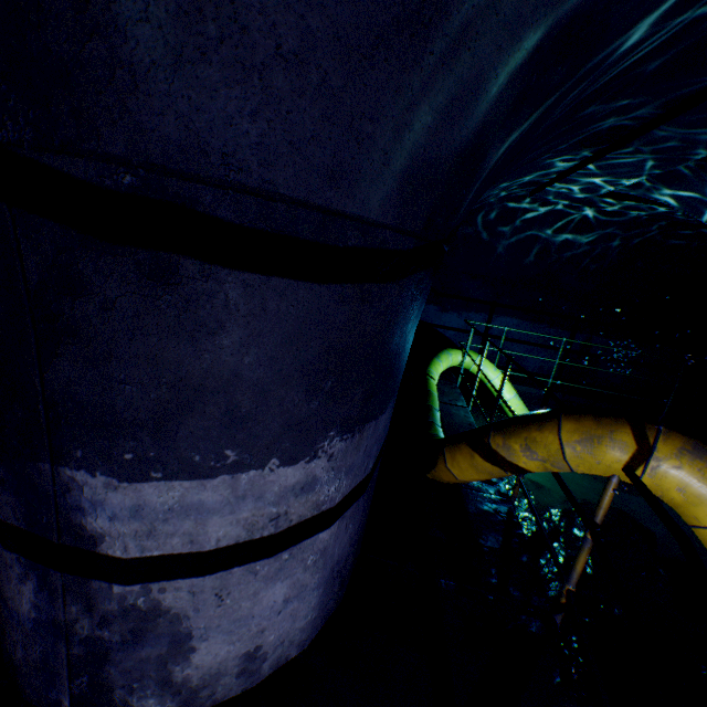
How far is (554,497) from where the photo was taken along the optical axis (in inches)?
211

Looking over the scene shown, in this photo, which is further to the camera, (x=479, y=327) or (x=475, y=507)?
(x=479, y=327)

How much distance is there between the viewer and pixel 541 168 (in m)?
4.86

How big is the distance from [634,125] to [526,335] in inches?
238

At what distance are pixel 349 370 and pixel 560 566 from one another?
232 centimetres

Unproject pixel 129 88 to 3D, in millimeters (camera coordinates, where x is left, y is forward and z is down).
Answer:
(491, 776, -581)

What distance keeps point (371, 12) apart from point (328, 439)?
137 centimetres

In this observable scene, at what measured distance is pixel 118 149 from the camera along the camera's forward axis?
829 mm

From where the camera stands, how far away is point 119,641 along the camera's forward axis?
1.39 meters

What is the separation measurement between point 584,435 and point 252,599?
6.69ft

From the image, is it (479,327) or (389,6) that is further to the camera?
(479,327)

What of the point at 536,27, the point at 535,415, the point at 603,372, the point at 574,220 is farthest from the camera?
the point at 603,372

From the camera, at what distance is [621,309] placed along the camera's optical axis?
8562 mm

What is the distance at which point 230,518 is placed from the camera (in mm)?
1369

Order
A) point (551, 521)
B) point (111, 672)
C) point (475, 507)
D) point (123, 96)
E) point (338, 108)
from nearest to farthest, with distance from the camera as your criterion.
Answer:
point (123, 96), point (338, 108), point (111, 672), point (475, 507), point (551, 521)

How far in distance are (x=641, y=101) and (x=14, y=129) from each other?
4.12m

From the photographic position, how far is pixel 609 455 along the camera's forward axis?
2078 mm

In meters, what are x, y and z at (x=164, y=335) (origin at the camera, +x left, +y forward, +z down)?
(0.56, 1.05, -0.05)

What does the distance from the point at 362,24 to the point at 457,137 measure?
494mm

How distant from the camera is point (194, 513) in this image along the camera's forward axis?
1.30 metres

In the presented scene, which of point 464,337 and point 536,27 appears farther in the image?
point 464,337

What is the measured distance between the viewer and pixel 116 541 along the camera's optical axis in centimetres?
125

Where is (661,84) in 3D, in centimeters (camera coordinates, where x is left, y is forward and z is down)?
(-231, 265, -202)
